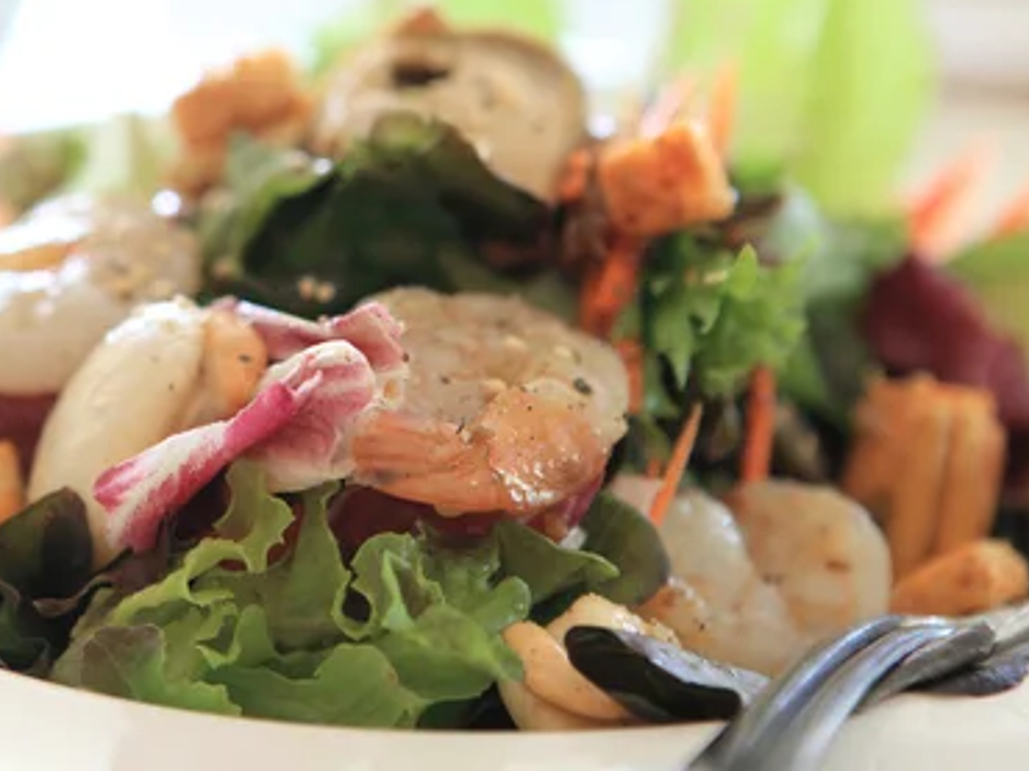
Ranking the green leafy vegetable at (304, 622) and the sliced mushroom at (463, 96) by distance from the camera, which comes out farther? The sliced mushroom
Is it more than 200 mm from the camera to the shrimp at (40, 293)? Yep
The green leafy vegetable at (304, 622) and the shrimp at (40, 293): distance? 80 mm
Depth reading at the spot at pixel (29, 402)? 465 mm
